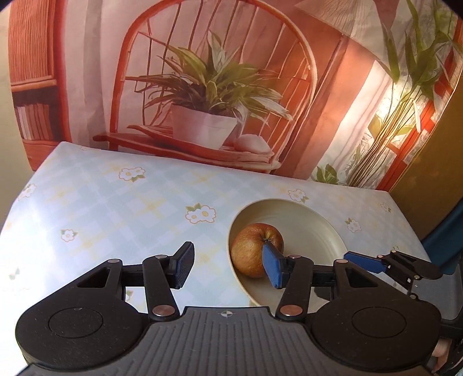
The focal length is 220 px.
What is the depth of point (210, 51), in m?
0.33
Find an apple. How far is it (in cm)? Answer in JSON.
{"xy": [248, 243], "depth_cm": 23.0}
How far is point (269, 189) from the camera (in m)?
0.40
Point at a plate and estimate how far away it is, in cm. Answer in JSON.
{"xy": [307, 234], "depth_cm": 32.8}
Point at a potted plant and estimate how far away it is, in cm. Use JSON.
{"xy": [213, 94], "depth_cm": 39.1}
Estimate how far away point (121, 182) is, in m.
0.32
